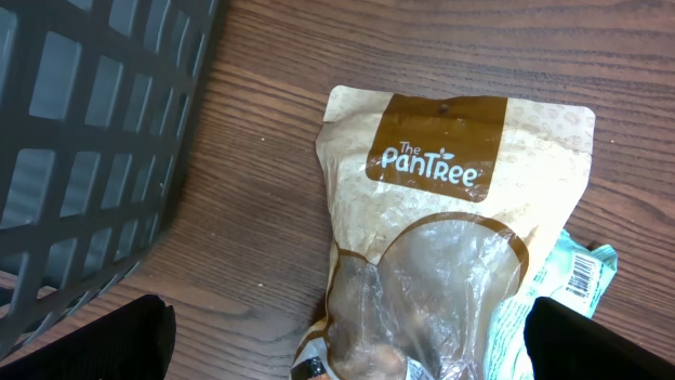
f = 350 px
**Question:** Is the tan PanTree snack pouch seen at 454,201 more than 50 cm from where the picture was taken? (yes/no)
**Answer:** no

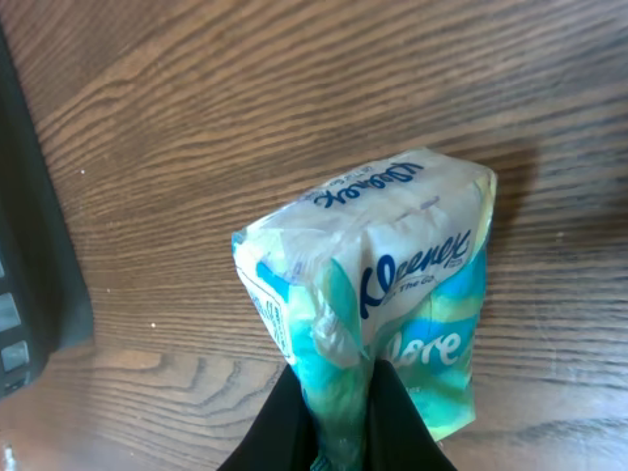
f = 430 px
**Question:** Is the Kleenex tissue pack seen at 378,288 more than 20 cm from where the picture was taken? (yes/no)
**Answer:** no

